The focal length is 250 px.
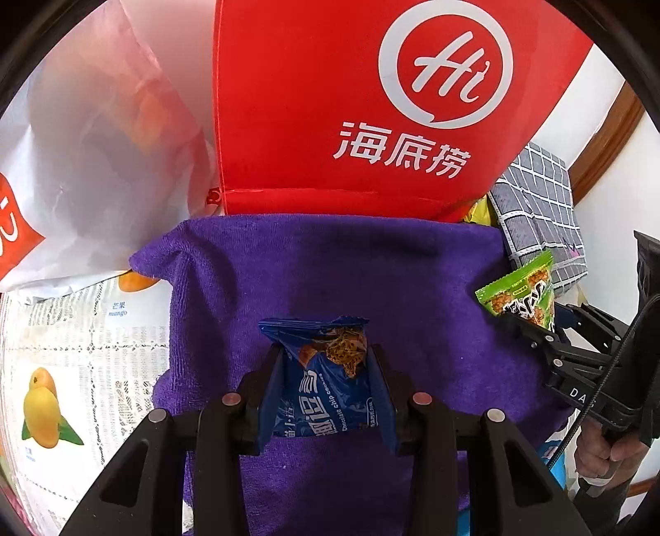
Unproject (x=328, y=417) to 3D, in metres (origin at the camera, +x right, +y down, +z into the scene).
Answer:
(0.002, 0.059, 0.103)

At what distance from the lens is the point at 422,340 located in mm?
177

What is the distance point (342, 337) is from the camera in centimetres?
11.4

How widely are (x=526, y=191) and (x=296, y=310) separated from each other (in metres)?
0.32

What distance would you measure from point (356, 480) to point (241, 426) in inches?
4.15

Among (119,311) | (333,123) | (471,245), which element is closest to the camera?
(333,123)

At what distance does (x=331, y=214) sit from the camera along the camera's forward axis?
0.17 metres

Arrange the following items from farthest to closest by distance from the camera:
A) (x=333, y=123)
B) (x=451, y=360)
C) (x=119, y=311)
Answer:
(x=451, y=360) > (x=119, y=311) > (x=333, y=123)

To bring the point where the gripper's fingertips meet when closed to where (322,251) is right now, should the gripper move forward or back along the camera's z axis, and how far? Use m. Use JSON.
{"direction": "forward", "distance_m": 0.045}

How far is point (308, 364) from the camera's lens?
107 millimetres

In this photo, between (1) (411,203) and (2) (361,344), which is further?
(1) (411,203)

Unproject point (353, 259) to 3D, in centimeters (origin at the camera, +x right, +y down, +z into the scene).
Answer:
(2.1, -1.9, 18.6)

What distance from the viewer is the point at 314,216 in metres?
0.16

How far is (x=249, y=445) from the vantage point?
2.36 inches

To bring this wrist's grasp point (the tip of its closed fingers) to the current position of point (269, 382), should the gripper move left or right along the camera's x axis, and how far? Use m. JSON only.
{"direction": "left", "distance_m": 0.019}

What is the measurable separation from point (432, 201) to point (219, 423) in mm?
202

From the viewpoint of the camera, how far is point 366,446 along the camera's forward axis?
0.13 meters

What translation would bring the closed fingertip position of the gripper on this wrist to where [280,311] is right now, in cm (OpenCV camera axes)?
(-2.9, -1.8, 3.2)

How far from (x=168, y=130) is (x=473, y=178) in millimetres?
218

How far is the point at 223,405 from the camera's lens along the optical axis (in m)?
0.07

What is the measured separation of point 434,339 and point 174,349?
0.18 m

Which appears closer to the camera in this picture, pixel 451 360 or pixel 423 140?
pixel 423 140

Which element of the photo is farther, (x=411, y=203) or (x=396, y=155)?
(x=411, y=203)

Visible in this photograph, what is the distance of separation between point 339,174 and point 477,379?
0.623 ft

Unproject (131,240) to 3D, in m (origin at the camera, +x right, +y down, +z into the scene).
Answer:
(-0.120, -0.028, 0.122)

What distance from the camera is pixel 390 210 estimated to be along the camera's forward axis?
0.601ft

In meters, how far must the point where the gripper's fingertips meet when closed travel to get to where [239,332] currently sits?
0.06
